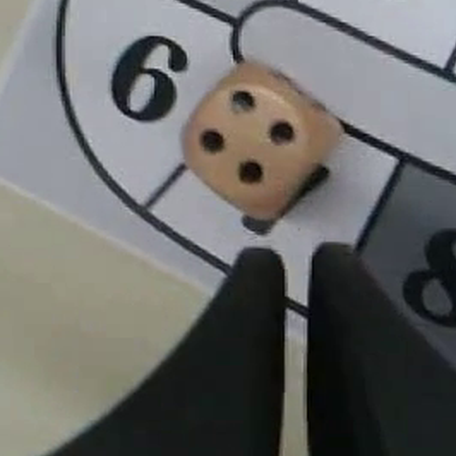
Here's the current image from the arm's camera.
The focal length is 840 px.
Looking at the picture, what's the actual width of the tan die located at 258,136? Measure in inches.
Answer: Roughly 1.2 inches.
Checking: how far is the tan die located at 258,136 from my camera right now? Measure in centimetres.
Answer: Depth: 18.7 centimetres.
